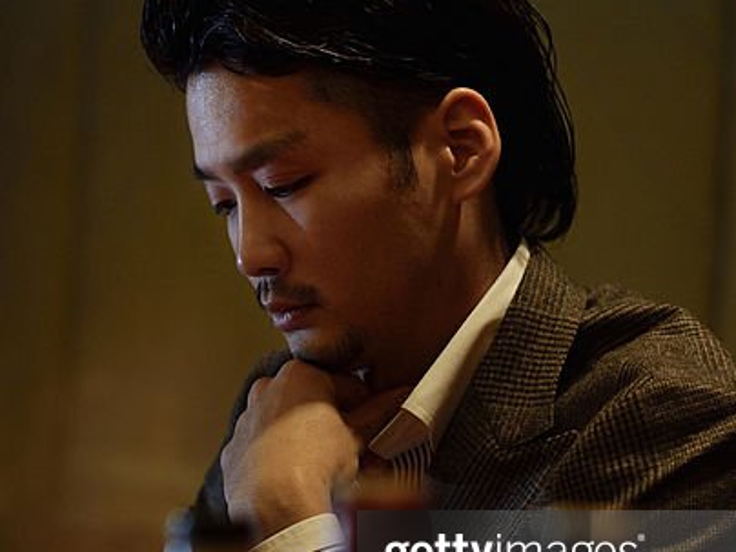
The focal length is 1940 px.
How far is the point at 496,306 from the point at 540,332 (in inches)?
2.8

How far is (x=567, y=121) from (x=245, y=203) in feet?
1.24

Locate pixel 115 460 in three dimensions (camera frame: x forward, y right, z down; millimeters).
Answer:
(4993, -654, 478)

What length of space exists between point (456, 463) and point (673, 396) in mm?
164

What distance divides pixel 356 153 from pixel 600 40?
270 cm

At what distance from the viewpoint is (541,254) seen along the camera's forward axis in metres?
1.59

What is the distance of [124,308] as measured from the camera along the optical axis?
5015mm

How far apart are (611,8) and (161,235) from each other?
1.37 m

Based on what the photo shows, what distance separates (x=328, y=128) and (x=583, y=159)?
265cm

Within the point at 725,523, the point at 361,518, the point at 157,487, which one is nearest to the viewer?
the point at 361,518

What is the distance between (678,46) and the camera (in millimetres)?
4008

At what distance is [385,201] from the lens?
153 cm

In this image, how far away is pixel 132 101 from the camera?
499cm

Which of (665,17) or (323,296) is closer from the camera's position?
(323,296)

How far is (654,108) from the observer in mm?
4031

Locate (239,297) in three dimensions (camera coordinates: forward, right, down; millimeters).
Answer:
(4726, -313, 53)

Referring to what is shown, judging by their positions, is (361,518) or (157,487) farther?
(157,487)

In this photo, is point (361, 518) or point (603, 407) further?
point (603, 407)

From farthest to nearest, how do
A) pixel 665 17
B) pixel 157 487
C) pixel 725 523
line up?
pixel 157 487, pixel 665 17, pixel 725 523

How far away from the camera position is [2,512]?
5271mm

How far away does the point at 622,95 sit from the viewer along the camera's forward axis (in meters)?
4.09

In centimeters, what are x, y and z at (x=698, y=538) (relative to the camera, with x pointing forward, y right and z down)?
(135, 23, 18)

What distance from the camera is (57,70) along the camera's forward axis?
5.18 m
